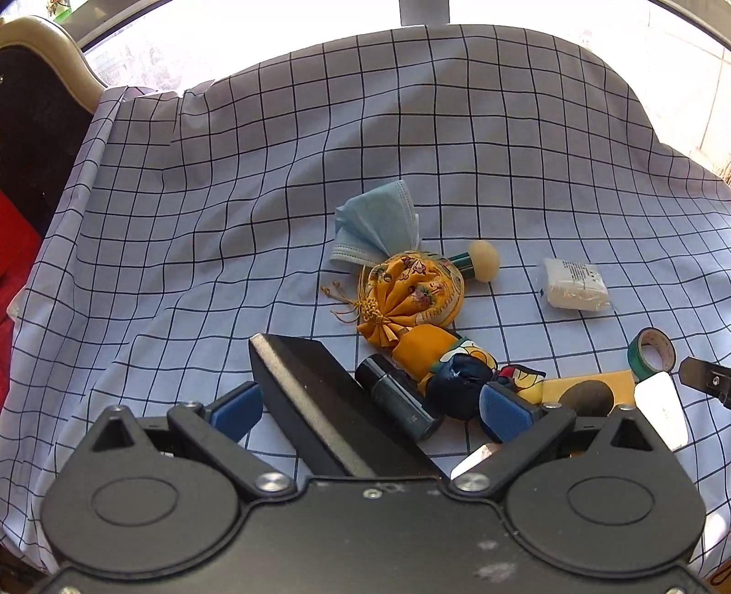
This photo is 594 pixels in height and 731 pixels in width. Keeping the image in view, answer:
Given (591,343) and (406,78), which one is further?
(406,78)

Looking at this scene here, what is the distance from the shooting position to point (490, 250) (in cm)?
28.4

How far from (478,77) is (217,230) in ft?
1.10

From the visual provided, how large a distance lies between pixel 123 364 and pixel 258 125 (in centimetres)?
30.1

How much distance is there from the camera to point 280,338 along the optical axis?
224 millimetres

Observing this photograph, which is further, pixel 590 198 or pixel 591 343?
pixel 590 198

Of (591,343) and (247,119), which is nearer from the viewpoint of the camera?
(591,343)

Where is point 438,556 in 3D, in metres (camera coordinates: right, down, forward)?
(0.010, 0.040, 0.042)

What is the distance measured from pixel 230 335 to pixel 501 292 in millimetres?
250

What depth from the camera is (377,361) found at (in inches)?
9.32

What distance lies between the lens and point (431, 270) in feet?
0.83

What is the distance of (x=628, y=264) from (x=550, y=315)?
136 millimetres

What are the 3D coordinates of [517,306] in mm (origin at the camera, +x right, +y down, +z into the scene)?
(126, 4, 281)

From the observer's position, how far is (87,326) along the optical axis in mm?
314

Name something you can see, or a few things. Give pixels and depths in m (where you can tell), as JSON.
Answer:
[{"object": "orange cloth pouch", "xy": [411, 293], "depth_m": 0.254}, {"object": "dark chair", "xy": [32, 133]}, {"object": "dark tube", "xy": [398, 395], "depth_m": 0.219}, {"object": "beige-headed applicator", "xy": [480, 267], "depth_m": 0.286}, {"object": "gold box", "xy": [590, 382], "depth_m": 0.161}, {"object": "black box", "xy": [315, 389], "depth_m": 0.198}]

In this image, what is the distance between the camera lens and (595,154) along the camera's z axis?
0.32 metres

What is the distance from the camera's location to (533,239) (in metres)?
0.33

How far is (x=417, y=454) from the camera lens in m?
0.19
